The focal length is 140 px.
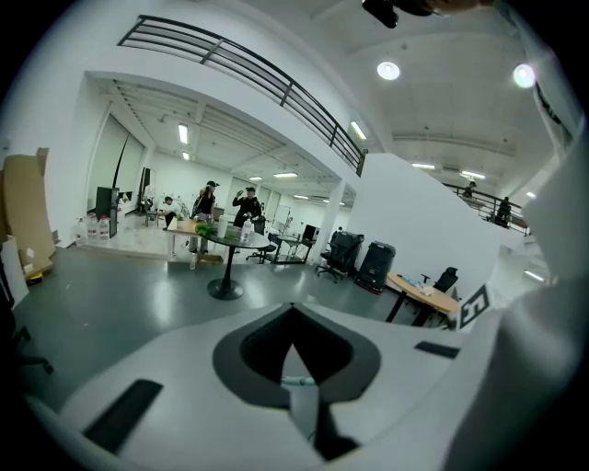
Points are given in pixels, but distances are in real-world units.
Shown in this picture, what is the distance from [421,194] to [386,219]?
1139mm

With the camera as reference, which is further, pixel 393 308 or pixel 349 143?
pixel 349 143

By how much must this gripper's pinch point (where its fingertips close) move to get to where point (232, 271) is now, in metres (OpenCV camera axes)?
(-1.040, 0.547, 2.018)

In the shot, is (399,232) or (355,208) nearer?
(399,232)

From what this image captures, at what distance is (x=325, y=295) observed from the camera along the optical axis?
2164mm

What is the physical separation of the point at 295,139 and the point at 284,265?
263.2 cm

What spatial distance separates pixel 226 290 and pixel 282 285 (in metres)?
0.904

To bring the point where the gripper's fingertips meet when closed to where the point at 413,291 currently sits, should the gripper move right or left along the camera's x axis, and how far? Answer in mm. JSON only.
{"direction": "right", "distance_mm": 1244}

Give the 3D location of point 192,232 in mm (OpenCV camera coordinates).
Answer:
(-1437, -43, 1692)

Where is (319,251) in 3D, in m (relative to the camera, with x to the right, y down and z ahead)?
(0.634, 0.421, 3.542)

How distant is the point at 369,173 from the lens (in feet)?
11.815

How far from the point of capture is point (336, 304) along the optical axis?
193.5 centimetres

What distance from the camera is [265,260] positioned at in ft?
10.810

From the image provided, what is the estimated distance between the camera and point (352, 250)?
280.6 cm

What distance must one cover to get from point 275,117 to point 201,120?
1598 mm

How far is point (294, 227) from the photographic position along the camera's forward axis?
5.372m

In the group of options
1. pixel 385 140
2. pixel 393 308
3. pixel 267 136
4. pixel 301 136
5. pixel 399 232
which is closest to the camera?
pixel 393 308

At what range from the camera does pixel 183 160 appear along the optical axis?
3.774 m

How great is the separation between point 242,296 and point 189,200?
4.733 m

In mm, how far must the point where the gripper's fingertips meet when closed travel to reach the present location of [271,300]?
1774

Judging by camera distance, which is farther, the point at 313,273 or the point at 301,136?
the point at 313,273

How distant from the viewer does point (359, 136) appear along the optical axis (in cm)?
355.9

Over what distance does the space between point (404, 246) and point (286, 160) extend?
3787mm

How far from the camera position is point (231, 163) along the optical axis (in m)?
4.380

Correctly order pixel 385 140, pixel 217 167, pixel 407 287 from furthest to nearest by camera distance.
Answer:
pixel 217 167
pixel 385 140
pixel 407 287

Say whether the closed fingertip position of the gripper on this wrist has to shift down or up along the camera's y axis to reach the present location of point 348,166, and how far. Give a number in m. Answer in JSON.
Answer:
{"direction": "up", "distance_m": 1.835}

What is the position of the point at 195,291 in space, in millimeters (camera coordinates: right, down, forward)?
(-1147, 644, 1336)
